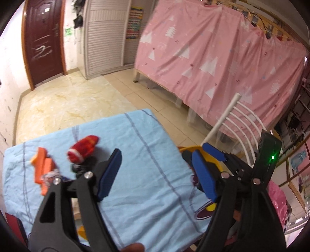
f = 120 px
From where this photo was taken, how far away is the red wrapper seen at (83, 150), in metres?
Approximately 0.212 metres.

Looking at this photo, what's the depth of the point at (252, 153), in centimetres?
Approximately 41.4 centimetres.

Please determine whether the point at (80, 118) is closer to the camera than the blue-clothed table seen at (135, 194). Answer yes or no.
No.

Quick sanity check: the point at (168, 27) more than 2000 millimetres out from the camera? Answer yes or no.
No.

